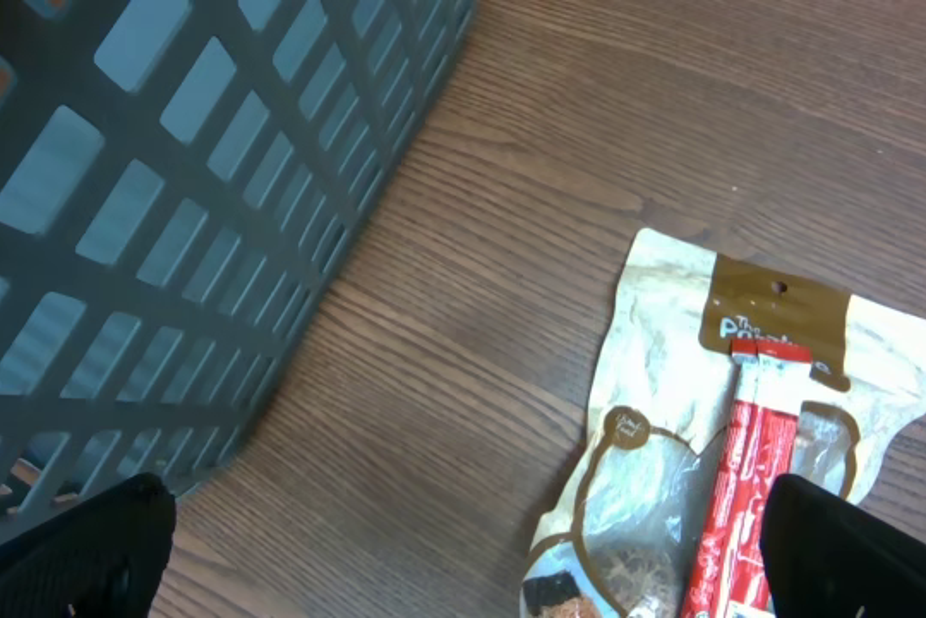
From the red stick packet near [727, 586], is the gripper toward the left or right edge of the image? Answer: left
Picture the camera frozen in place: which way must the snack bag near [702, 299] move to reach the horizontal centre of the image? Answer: left
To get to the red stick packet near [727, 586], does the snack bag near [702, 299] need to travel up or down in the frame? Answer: down
